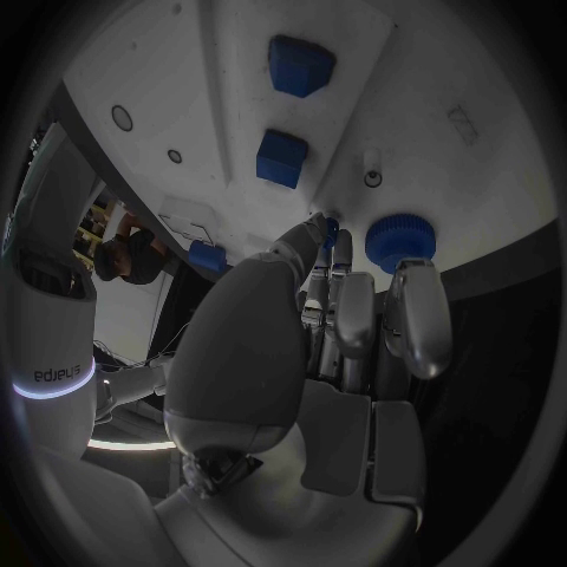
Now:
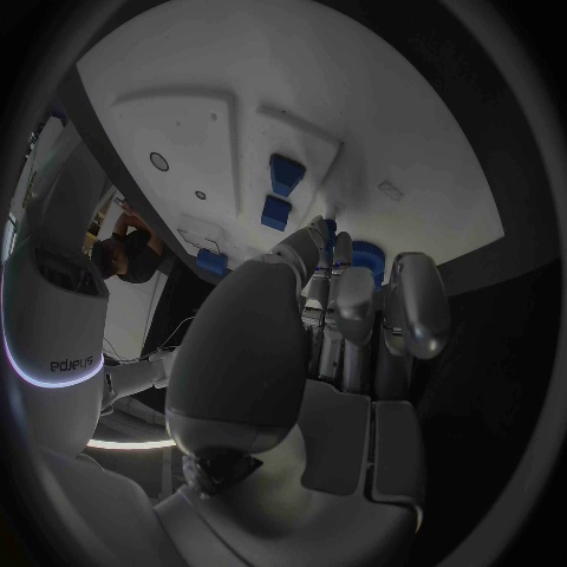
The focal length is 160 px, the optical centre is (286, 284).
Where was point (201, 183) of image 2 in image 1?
[173, 137]
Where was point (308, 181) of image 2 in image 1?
[339, 89]
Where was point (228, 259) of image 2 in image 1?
[226, 252]
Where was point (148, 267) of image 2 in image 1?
[151, 267]
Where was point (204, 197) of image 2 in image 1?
[180, 159]
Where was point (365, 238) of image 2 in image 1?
[417, 207]
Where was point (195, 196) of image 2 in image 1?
[169, 160]
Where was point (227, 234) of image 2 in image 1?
[219, 217]
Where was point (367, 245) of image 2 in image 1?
[420, 218]
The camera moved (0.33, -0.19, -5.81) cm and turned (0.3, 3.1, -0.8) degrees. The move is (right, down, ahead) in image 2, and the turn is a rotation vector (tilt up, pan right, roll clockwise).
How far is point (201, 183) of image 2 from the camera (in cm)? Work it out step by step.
In image 1: (173, 137)
Lens distortion: too large to triangulate
Estimated depth ≈ 12.5 cm
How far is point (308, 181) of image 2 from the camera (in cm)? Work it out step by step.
In image 1: (339, 89)
Lens distortion: too large to triangulate
Estimated depth ≈ 9.8 cm
